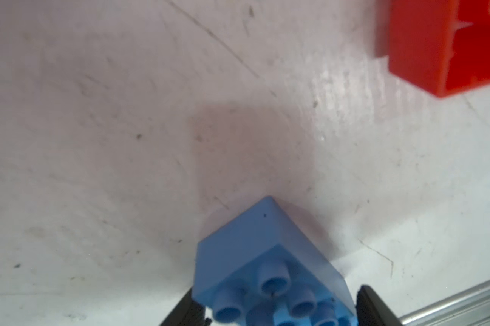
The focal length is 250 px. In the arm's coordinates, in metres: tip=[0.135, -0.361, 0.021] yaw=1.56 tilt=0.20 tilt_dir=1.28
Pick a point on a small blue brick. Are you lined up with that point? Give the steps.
Small blue brick: at (260, 249)
Spot straight below the gripper: (278, 304)
Offset right in the picture ≈ -0.006 m
Offset up in the picture ≈ 0.034 m
Picture right, in the arm's axes = (cos(yaw), sin(yaw)) = (cos(1.56), sin(1.56)) = (0.011, 1.000)
Picture up, in the arm's axes = (-sin(yaw), cos(yaw)) = (-1.000, 0.011)
Move = offset right * picture right + offset up * picture up = -0.006 * (0.011, 1.000) + 0.034 * (-1.000, 0.011) = (-0.034, -0.006) m
New position = tip + move = (0.135, -0.361) + (-0.034, -0.006) = (0.101, -0.367) m
Length of the move = sqrt((-0.034)^2 + (-0.006)^2) = 0.035 m
Lined up (within 0.02 m)? 0.035 >= 0.02, so no
